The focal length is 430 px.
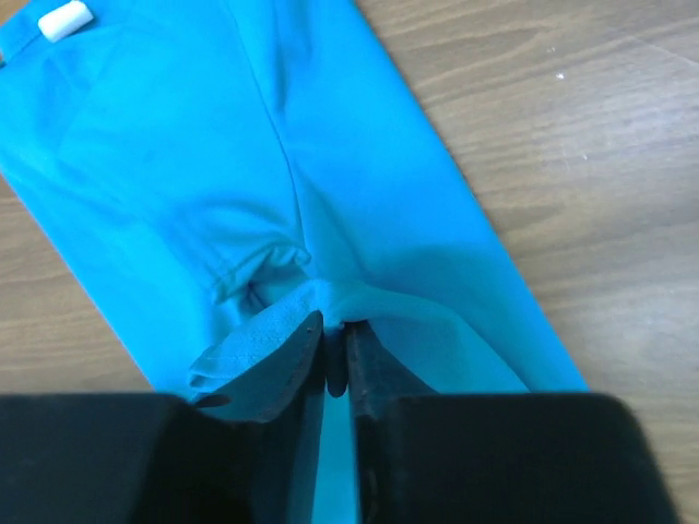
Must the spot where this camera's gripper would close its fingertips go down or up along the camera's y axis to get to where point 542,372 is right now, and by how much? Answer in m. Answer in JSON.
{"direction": "down", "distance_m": 0.029}

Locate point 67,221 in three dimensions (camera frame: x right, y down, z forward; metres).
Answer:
(-0.182, -0.028, 0.273)

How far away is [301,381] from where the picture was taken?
8.7 cm

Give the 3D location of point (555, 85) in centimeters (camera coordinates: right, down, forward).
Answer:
(8.2, -7.3, 17.3)

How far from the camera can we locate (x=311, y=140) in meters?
0.210

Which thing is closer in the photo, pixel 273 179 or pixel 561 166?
pixel 561 166

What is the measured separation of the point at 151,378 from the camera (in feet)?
0.899

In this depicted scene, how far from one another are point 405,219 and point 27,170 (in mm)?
236

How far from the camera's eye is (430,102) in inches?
7.49

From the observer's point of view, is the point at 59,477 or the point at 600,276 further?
the point at 600,276

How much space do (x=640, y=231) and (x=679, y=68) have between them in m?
0.062

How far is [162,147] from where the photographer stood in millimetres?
240

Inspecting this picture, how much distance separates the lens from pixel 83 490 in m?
0.031

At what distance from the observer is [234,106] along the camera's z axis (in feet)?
0.721

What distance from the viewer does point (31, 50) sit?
24.7cm

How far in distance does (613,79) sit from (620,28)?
0.018 m

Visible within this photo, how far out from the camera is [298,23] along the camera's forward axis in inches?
7.82

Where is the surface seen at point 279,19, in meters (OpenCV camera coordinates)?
(-0.034, -0.115, 0.201)

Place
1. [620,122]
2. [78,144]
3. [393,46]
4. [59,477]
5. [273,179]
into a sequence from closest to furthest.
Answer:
[59,477] → [620,122] → [393,46] → [273,179] → [78,144]

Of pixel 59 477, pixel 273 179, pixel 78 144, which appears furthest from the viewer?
pixel 78 144

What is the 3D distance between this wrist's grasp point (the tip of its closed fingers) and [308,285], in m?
0.052

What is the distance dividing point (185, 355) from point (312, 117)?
16.0 cm

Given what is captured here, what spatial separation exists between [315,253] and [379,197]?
0.040 m

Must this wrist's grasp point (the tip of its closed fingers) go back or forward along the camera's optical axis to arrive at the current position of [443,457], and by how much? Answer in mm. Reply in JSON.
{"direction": "back", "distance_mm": 116}

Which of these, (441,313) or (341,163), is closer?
(441,313)

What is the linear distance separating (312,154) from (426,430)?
0.621ft

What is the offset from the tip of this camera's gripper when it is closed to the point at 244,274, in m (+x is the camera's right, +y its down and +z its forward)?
(-0.045, -0.015, 0.053)
